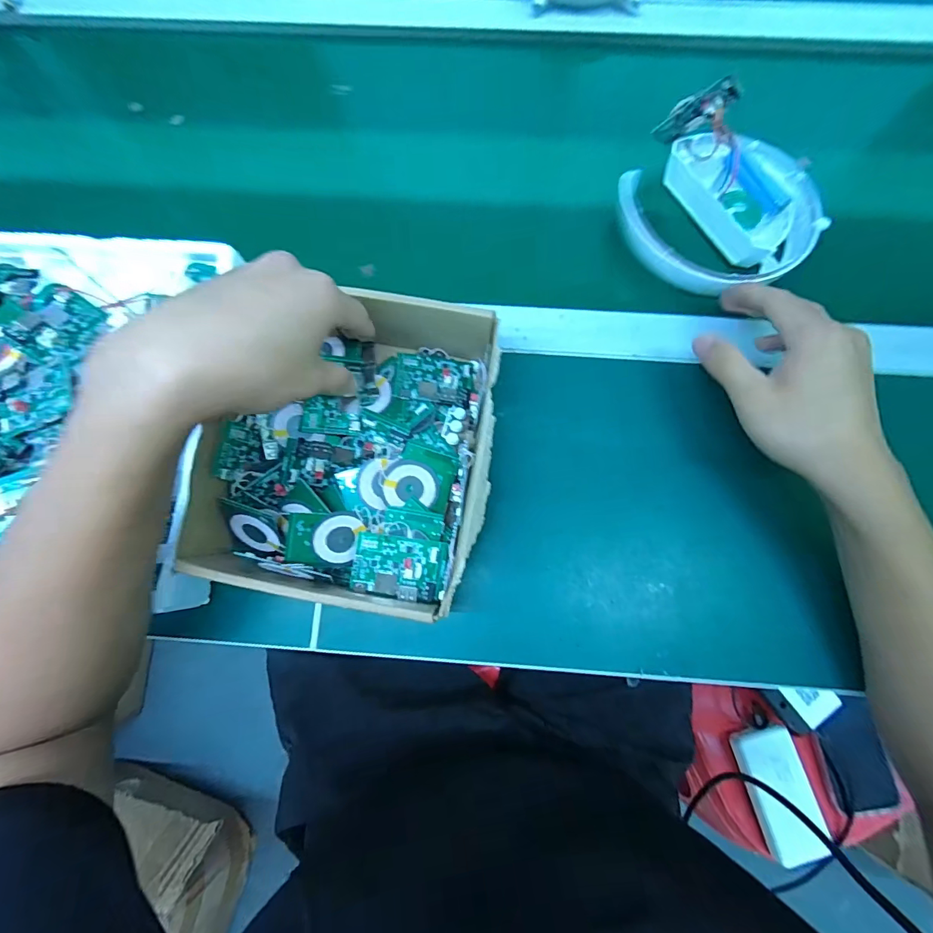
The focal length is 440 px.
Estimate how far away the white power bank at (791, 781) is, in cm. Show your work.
Edges: (752, 729), (803, 866)
True size ≈ 18.0 cm
Size in pixels = √((803 − 752)² + (866 − 729)²) = 146 px
Distance from the camera = focal length × true size / size in pixels = 440 × 18.0 / 146 = 54.2 cm
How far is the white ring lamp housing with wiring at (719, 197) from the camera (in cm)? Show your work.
Edges: (656, 125), (782, 277)
True size ≈ 16.4 cm
Size in pixels = √((782 − 656)² + (277 − 125)²) = 197 px
Distance from the camera = focal length × true size / size in pixels = 440 × 16.4 / 197 = 36.6 cm
